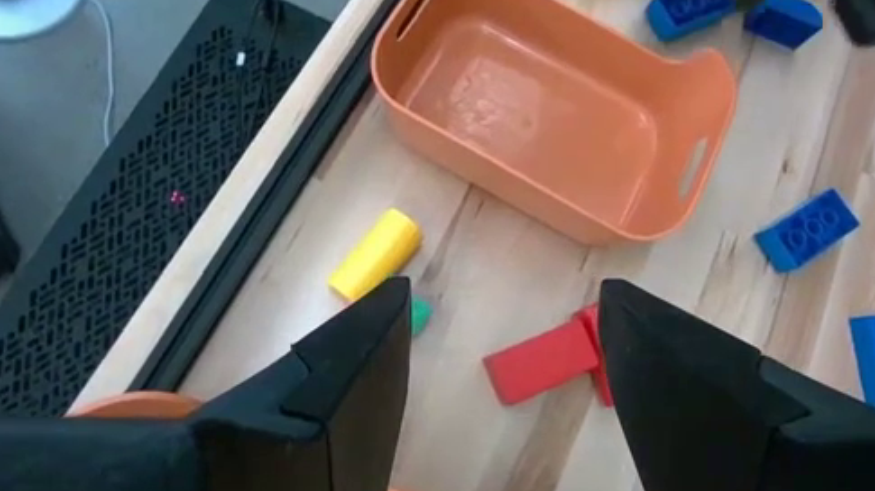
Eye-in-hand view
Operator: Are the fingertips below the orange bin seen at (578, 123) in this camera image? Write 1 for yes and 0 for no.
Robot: 1
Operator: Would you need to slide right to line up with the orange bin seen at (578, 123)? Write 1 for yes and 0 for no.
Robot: 1
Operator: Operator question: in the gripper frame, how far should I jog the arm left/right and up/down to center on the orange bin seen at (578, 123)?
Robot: right by 7.9 cm; down by 3.8 cm
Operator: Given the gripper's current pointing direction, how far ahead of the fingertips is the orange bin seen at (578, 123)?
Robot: about 32.0 cm
